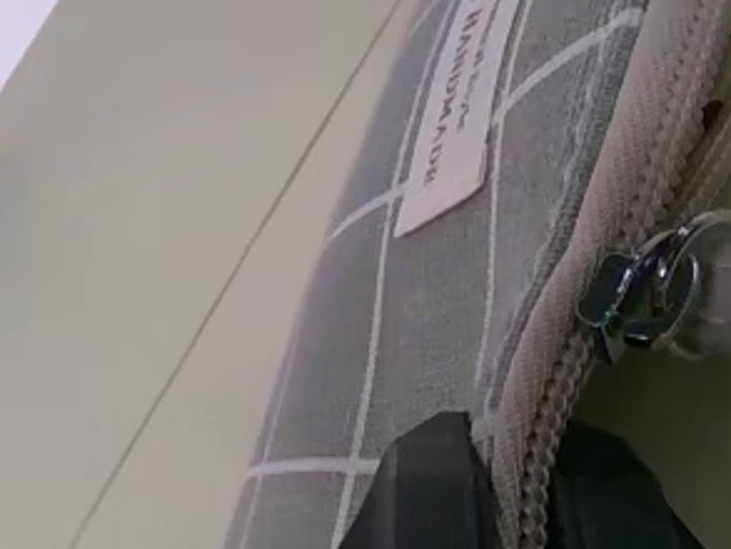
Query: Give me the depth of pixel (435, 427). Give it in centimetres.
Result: 8.4
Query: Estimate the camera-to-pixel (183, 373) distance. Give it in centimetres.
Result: 27.2
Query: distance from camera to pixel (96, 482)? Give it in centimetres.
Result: 27.7
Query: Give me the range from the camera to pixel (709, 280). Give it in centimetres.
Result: 7.7
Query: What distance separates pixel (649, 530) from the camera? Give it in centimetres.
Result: 6.8
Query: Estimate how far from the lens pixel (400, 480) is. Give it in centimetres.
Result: 7.6
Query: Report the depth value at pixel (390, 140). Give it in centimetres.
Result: 16.4
